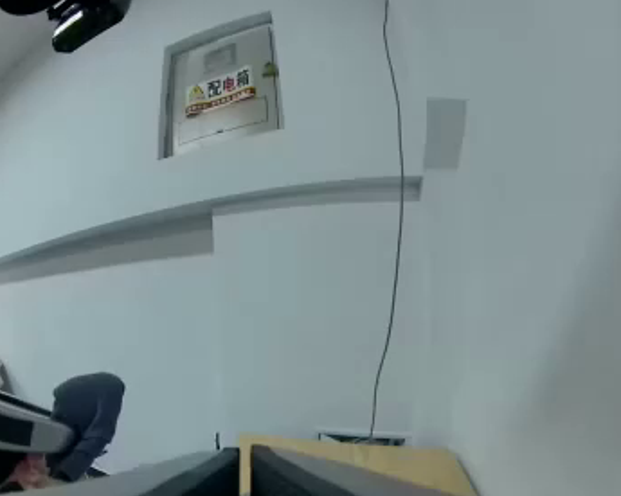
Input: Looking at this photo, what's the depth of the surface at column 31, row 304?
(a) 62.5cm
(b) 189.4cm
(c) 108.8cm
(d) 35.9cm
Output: c
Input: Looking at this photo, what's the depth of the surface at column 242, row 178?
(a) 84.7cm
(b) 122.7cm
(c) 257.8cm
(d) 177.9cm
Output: a
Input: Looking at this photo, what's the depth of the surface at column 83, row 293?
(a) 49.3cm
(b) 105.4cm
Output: b
